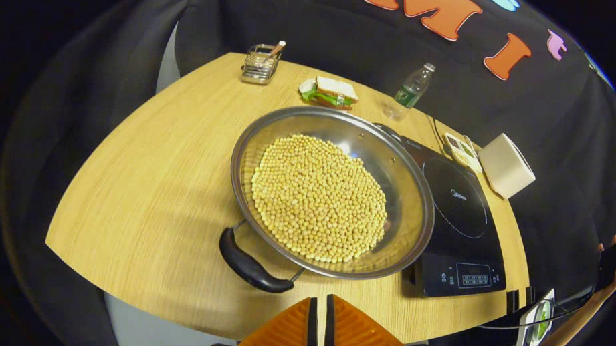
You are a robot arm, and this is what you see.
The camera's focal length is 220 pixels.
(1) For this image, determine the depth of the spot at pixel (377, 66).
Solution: 67.6 centimetres.
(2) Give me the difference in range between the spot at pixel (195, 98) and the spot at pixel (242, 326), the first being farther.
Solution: 21.3 centimetres.
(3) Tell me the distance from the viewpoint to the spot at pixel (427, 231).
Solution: 21.4 centimetres.
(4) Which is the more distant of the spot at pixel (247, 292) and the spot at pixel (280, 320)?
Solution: The spot at pixel (247, 292).
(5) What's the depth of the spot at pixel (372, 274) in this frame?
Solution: 16.1 centimetres.
